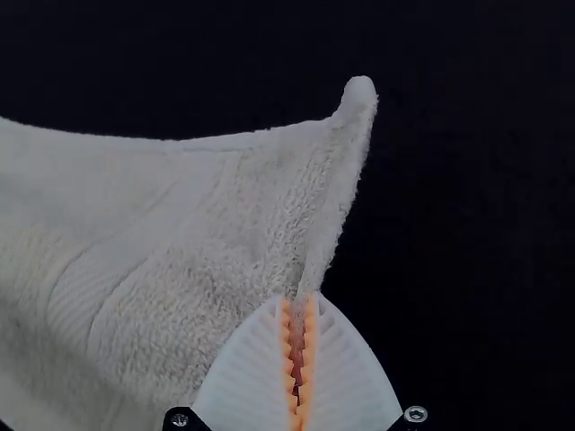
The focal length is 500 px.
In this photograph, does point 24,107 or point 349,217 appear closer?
point 349,217

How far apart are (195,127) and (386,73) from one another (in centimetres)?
10.0

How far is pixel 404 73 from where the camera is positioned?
231mm

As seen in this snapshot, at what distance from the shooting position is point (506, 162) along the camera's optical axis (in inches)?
7.87

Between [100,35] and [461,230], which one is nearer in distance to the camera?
[461,230]

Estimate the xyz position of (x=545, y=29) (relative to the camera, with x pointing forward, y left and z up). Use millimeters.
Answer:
(228, -145, 114)

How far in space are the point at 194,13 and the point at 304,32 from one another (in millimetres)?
80

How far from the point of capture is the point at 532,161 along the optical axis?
0.20 metres

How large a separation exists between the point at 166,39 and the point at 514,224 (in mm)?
226

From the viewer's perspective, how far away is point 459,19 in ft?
0.79

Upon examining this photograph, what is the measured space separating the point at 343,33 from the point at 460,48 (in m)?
0.06

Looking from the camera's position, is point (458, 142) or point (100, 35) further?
point (100, 35)

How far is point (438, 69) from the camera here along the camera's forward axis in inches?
8.99

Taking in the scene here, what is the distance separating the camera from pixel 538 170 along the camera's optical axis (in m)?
0.20

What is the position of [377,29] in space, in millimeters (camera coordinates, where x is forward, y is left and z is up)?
(247, -45, 108)

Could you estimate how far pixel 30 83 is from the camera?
0.990 feet

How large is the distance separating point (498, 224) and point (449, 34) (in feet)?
0.37

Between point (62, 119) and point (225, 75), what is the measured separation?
0.365 ft

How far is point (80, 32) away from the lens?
1.022 ft

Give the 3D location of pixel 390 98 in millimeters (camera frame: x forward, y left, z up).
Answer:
(227, -46, 61)

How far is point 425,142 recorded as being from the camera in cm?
21.2
